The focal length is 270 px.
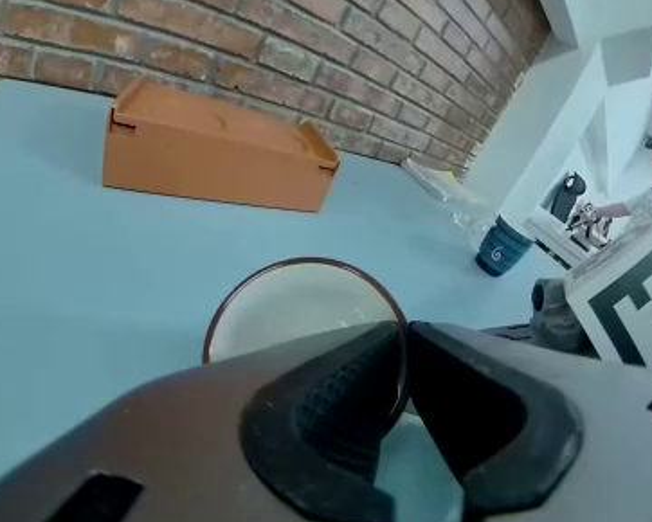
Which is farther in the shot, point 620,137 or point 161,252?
point 620,137

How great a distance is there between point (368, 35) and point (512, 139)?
2.130ft

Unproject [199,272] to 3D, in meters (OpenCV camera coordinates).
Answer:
(-0.103, 0.012, 0.224)

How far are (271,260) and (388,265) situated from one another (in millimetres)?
145

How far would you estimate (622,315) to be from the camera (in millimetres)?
71

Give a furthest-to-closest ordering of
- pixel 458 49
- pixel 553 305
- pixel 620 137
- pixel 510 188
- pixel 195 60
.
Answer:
pixel 620 137, pixel 510 188, pixel 458 49, pixel 195 60, pixel 553 305

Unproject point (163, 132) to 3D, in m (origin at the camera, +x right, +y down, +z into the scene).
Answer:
(-0.149, -0.104, 0.215)

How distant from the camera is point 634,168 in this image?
2264 millimetres

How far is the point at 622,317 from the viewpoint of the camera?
0.071m

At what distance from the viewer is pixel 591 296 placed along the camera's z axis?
3.14 inches

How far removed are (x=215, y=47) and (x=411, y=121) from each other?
48.7 centimetres

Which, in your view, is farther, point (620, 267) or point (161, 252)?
point (161, 252)

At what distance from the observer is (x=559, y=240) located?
97.3cm

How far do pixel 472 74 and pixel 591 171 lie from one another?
281.6 cm

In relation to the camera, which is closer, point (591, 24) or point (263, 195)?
point (263, 195)

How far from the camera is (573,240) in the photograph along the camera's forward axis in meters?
1.011

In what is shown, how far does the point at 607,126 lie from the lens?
0.929m

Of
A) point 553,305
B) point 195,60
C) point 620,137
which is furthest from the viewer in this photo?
point 620,137

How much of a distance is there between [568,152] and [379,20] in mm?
1003

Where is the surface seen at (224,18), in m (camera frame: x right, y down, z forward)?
(-0.184, -0.356, 0.320)

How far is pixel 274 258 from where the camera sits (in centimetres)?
27.1

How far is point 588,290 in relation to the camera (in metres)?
0.081

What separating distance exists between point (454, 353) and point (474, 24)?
0.773m
